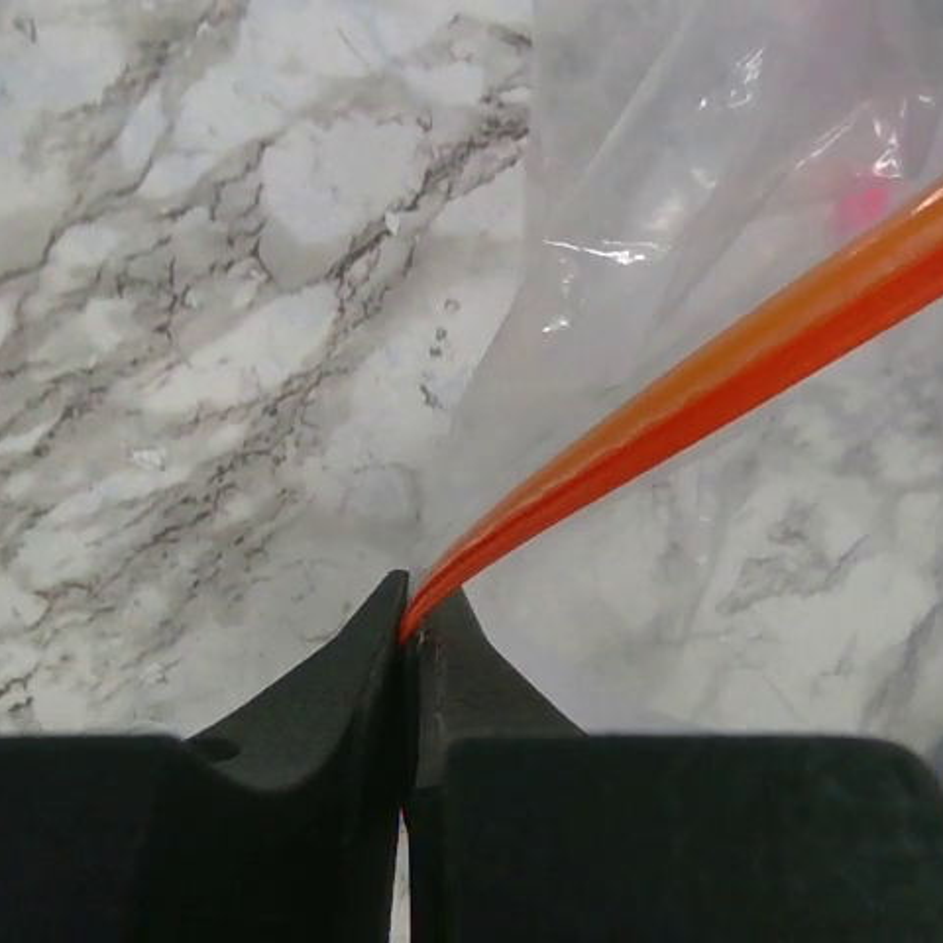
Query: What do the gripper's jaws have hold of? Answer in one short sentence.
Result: The gripper is pinching the edge of a clear plastic bag by its orange-red strip.
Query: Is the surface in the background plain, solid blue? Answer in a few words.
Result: No, it's marble-patterned.
Query: Is the separation between the spot at [755, 334] and the tool tip below 5.2cm? Answer in JSON.
Result: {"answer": false}
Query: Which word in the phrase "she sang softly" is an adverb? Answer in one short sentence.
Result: The adverb is "softly".
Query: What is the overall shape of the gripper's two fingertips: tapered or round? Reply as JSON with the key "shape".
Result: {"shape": "tapered"}
